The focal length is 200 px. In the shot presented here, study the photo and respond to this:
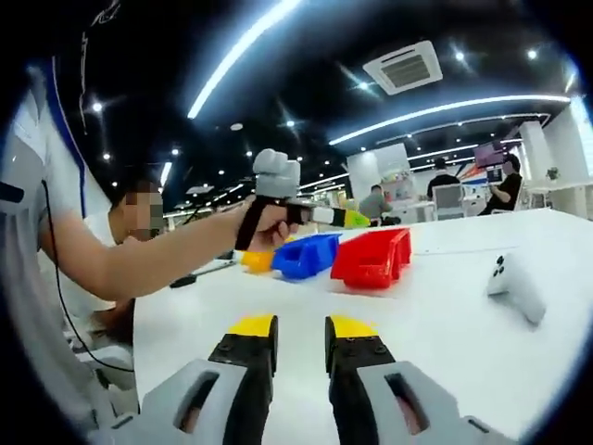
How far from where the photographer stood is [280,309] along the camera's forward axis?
1.002ft

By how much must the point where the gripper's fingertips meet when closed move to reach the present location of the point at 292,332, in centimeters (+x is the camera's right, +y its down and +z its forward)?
(-2.2, 8.7, 10.3)

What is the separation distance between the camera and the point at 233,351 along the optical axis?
64mm

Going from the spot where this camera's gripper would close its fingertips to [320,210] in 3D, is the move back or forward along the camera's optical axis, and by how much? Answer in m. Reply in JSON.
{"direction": "forward", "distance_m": 0.167}

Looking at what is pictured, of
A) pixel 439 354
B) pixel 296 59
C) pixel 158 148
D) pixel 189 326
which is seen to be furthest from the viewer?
pixel 158 148

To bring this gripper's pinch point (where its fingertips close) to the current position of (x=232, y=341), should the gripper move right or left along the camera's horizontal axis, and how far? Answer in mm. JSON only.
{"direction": "left", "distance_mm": 41}

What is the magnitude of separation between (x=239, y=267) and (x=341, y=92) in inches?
114.89

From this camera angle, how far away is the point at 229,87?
6.812ft

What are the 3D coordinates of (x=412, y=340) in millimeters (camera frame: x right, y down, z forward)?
(122, 126, 158)

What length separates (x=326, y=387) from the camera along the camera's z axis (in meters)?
0.127

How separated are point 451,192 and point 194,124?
4.011 m

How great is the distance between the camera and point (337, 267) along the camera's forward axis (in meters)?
0.347

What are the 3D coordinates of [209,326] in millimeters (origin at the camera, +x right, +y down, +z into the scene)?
(-143, 163, 256)

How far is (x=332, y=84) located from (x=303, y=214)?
2.851m

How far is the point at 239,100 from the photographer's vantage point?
2409 mm

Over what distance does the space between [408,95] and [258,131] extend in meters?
2.782

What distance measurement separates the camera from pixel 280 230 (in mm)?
290

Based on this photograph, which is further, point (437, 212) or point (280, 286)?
point (437, 212)

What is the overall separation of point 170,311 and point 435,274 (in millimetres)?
534

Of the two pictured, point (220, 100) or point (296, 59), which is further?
point (220, 100)

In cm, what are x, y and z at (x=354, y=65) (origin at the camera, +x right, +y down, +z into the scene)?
(70.3, -206.2, 184.6)

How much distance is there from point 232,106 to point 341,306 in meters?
3.158

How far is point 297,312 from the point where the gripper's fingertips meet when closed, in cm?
17.8

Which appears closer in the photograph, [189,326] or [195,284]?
[189,326]

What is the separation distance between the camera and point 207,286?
47.6 centimetres

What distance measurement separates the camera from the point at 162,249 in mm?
226

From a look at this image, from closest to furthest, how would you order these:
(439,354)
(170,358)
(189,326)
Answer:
(439,354), (170,358), (189,326)
